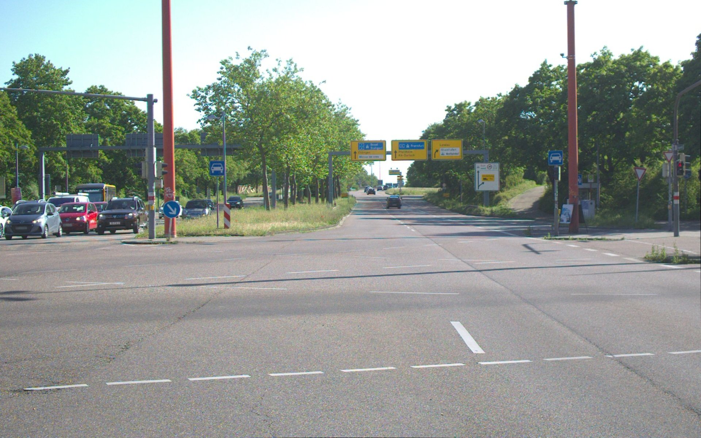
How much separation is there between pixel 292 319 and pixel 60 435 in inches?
303

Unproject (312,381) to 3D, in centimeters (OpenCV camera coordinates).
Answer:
(-31, 143, 1074)

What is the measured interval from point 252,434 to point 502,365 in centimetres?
405

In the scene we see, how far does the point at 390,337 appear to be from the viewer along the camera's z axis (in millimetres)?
13988

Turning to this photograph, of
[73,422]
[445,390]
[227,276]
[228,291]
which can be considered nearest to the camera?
[73,422]

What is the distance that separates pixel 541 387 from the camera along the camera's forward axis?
10584 millimetres

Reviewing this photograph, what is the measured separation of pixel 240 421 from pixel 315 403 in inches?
36.7

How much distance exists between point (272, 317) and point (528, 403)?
6843 millimetres

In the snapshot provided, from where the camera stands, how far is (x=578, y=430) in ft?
27.9

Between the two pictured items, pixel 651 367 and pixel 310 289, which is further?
pixel 310 289

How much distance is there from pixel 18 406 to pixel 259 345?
3936 millimetres

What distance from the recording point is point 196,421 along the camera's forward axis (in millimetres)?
8904

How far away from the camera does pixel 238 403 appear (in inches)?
380

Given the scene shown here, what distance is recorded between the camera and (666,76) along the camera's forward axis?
72123 millimetres

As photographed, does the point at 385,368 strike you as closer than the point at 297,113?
Yes

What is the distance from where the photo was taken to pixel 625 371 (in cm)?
1157

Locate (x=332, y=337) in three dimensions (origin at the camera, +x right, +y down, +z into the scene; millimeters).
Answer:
(-172, 1354, 13912)

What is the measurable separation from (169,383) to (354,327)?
4.62 meters

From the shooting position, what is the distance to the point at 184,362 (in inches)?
469

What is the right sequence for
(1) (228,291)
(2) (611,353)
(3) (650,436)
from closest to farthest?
(3) (650,436) < (2) (611,353) < (1) (228,291)

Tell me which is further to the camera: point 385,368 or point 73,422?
point 385,368

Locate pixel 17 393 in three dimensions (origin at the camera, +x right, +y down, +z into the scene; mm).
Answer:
(-2694, 1447, 10192)

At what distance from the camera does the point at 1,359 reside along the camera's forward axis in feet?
39.6
